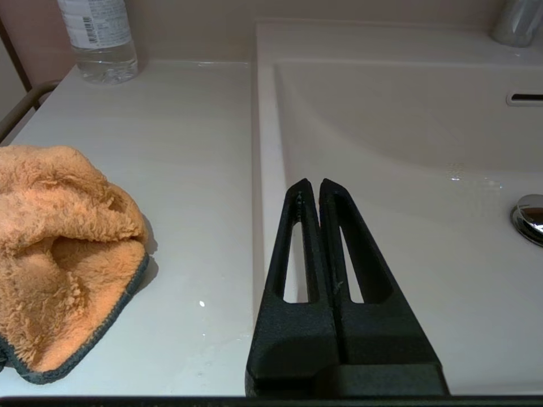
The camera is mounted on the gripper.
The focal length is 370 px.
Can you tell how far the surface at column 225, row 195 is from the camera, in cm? The surface at column 225, row 195 sits about 31.5 centimeters away.
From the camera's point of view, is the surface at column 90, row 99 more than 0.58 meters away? No
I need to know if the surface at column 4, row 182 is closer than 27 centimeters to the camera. Yes
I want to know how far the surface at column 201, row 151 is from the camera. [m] It's 0.361 meters away.
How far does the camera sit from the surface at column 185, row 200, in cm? Looks like 30.8 centimeters.
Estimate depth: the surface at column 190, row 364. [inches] Close to 8.1 inches.
